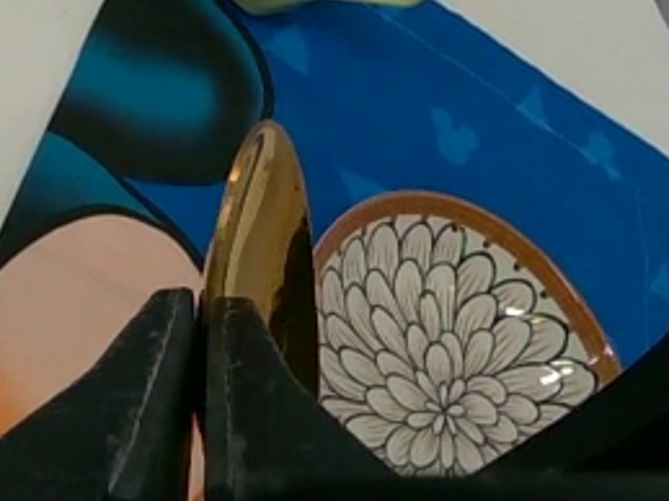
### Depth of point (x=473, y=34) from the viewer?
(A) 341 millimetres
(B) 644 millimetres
B

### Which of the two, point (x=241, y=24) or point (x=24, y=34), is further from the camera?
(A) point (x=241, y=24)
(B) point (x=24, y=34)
A

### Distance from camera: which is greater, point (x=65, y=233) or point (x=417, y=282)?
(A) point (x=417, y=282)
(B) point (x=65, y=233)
A

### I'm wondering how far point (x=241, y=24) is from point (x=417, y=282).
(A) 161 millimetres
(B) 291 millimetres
A

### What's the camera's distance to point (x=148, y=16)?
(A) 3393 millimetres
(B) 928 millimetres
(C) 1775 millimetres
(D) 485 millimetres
D

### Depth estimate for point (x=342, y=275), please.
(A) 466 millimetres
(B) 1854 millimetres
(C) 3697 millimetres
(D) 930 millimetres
A

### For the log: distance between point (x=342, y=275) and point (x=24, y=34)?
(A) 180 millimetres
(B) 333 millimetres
A

